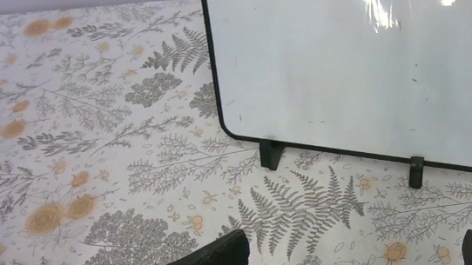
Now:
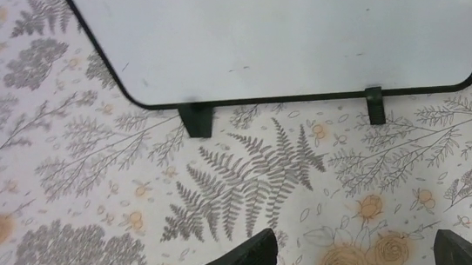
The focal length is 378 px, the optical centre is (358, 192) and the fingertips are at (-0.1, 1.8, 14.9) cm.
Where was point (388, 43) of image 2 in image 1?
[436, 125]
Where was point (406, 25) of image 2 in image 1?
[452, 115]
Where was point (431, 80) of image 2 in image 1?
[464, 160]
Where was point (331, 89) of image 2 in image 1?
[383, 152]
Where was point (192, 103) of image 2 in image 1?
[270, 140]
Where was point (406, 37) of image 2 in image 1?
[450, 124]
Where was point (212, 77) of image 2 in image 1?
[293, 124]
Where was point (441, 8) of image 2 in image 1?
out of view
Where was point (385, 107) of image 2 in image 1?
[423, 175]
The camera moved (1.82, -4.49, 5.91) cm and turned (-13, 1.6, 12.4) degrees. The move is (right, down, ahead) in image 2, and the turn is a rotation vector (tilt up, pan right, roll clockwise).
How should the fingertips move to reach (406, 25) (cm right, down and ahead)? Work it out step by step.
Same point in image 1: (452, 115)
Lens distortion: small
Corrected for the turn = (452, 115) rotated by (13, -1.6, -12.4) degrees = (418, 2)
Parallax in y = 2 − 25 = -23 px
Pixels from centre = 2 − 192 = -190 px
Depth = (focal length × move down − pixels from centre × move ahead) / parallax = (378 × (-4.49) − (-190) × 5.91) / (-23) = (-1697.22 − (-1122.9)) / (-23) = -574.32 / (-23) = 25.0 cm
Right of the camera ≈ 3.2 cm
Down from the camera ≈ -11.2 cm
From the fingertips = (right, down, depth) − fingertips = (3.2, -11.2, 25.0) − (-0.1, 1.8, 14.9) = (3.3, -13.0, 10.1) cm
Would closing now pinch that exact spot? no
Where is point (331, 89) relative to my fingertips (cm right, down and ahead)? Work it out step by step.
Same point in image 1: (383, 152)
Lens distortion: small
Corrected for the turn = (383, 152) rotated by (13, -1.6, -12.4) degrees = (354, 59)
Parallax in y = 59 − 89 = -30 px
Pixels from centre = 59 − 192 = -133 px
Depth = (focal length × move down − pixels from centre × move ahead) / parallax = (378 × (-4.49) − (-133) × 5.91) / (-30) = (-1697.22 − (-786.03)) / (-30) = -911.19 / (-30) = 30.4 cm
Right of the camera = (x − centre x) × depth / focal length = (331 − 358) × 30.4 / 378 = -2.2 cm
Down from the camera = (y − centre y) × depth / focal length = (89 − 192) × 30.4 / 378 = -8.3 cm
From the fingertips = (right, down, depth) − fingertips = (-2.2, -8.3, 30.4) − (-0.1, 1.8, 14.9) = (-2.1, -10.1, 15.5) cm
Would closing now pinch that exact spot? no
